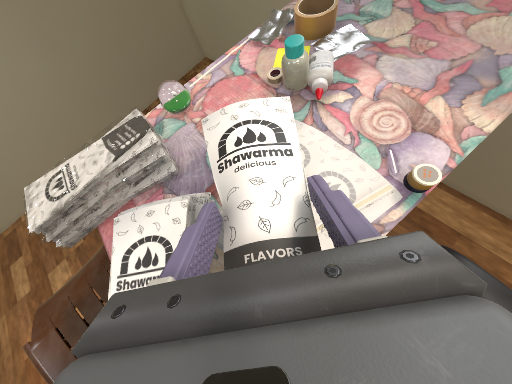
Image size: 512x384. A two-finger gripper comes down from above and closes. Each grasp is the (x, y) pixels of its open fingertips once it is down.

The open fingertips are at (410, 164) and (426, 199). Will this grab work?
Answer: Yes

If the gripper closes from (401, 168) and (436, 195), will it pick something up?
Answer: Yes

